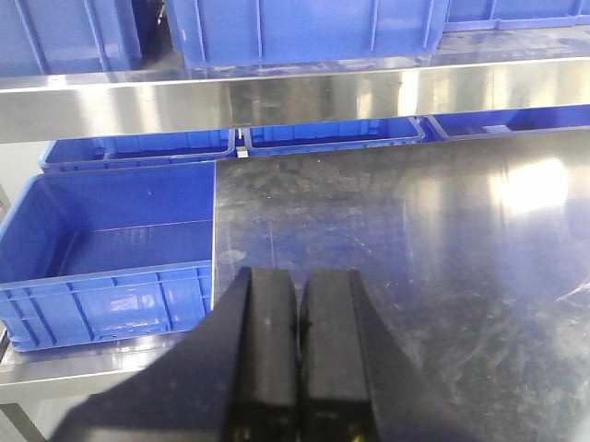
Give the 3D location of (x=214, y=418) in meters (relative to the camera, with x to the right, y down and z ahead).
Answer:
(-0.009, 0.029, 0.062)

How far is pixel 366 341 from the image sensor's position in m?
0.09

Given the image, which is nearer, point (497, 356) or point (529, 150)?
point (497, 356)

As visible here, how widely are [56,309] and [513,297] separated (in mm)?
673

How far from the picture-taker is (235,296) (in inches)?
4.02

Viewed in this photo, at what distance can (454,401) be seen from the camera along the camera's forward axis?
0.30 meters

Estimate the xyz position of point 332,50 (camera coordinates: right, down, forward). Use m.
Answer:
(0.056, -0.175, 0.531)

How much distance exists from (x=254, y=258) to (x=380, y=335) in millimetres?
313

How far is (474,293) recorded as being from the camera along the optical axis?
368mm

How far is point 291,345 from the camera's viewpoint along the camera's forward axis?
9.3cm

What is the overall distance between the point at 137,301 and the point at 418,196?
50.1 cm

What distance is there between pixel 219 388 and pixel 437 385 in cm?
27.8

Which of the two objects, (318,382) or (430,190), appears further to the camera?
(430,190)

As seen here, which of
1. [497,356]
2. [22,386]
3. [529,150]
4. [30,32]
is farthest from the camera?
[22,386]

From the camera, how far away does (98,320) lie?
0.77 m

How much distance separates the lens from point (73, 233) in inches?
40.14

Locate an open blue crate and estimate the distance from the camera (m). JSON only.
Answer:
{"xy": [106, 250], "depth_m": 0.977}

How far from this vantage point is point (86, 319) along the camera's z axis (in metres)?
0.76
